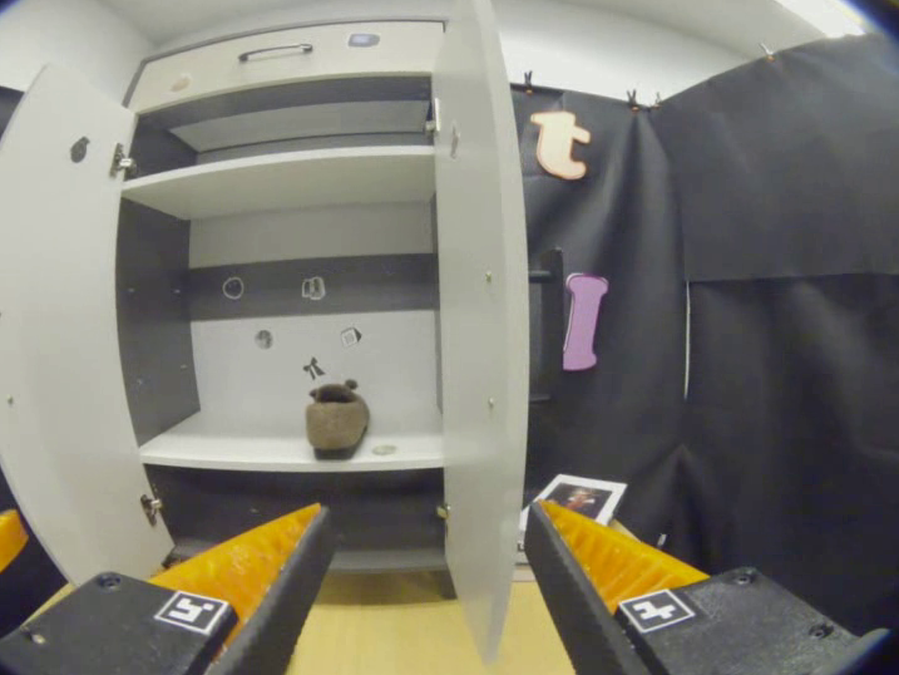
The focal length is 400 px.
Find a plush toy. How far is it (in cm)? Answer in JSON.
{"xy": [335, 417], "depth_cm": 50.0}
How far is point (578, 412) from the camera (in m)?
1.039
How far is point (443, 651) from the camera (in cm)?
43.2
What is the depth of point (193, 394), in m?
0.704
